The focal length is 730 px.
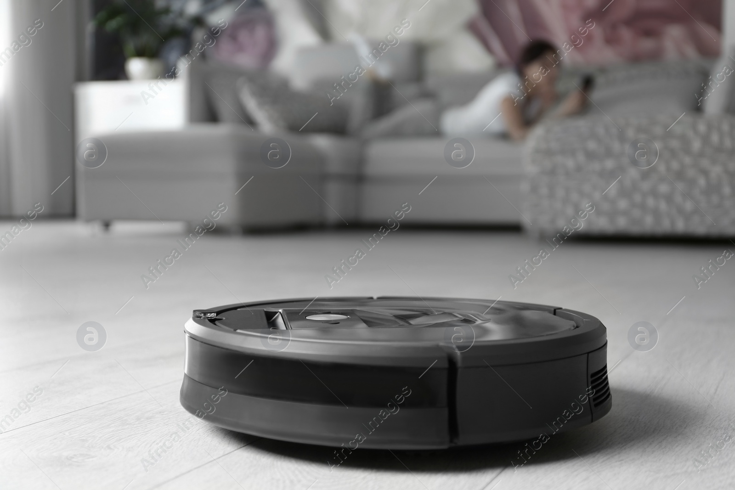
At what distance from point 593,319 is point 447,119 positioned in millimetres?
3526

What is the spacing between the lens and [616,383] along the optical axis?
0.74 m

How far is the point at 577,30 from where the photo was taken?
4.50m

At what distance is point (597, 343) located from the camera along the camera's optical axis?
0.55m

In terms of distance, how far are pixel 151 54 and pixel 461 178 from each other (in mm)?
2675

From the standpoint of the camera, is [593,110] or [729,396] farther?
[593,110]

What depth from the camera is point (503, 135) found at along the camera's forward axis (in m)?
3.79

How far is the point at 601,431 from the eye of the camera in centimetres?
57

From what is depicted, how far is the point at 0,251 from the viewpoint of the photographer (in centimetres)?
244

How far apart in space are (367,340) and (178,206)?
282 centimetres

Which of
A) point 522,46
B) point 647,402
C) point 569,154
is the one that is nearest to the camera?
point 647,402

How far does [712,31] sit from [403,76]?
1839 millimetres

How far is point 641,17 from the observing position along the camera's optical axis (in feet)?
14.3

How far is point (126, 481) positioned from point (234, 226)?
2771 millimetres

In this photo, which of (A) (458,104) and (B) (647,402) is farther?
(A) (458,104)

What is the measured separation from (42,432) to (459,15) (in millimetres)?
4582

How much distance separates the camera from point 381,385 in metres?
0.48

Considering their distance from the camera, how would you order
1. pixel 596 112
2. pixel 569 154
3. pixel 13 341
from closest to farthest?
pixel 13 341, pixel 569 154, pixel 596 112

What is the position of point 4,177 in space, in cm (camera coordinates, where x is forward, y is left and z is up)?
(476, 237, 44)

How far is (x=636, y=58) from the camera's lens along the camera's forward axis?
14.4 ft

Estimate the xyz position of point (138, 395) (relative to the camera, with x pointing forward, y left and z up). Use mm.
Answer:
(665, 209, -137)

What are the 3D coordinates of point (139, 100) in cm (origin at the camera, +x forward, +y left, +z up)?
(494, 155, 98)

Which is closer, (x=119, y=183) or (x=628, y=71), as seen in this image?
(x=119, y=183)
